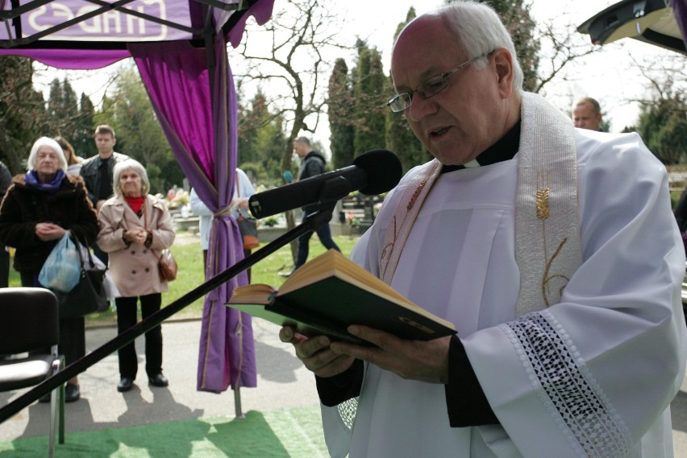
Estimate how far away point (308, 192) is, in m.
1.574
